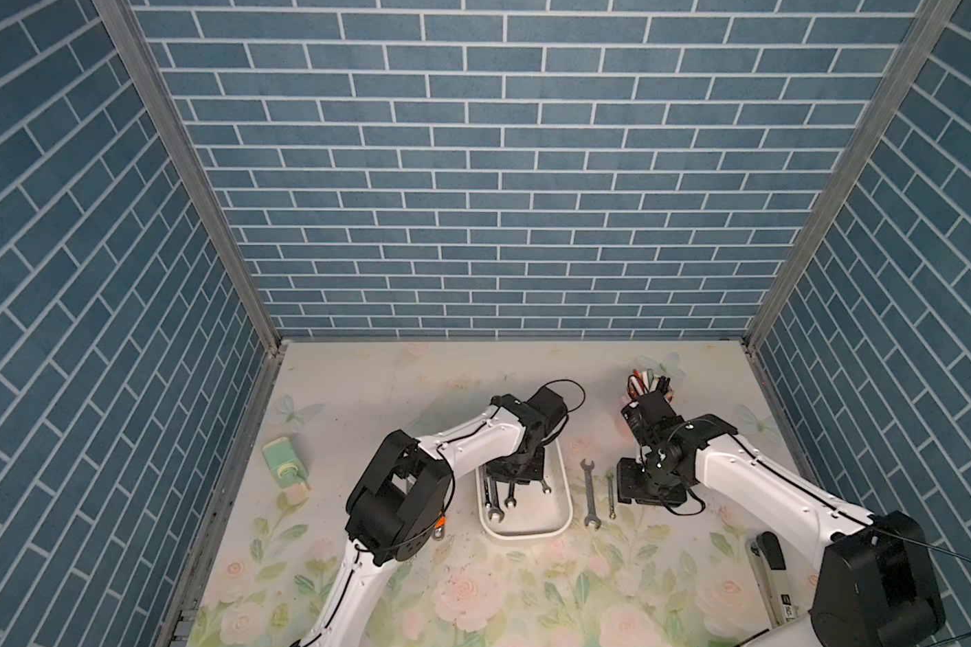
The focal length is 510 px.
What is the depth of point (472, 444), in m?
0.638
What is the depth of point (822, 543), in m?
0.467
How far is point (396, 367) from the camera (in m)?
1.184
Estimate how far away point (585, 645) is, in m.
0.806
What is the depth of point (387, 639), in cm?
80.8
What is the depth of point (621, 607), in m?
0.845
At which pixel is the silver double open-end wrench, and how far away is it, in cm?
(591, 519), 93.3 cm
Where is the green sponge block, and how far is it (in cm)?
(284, 463), 93.4 cm
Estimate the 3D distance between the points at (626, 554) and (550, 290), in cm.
58.6
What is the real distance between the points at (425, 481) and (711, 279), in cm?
87.5
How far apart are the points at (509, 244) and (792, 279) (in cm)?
63.0
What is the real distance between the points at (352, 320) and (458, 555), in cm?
63.0
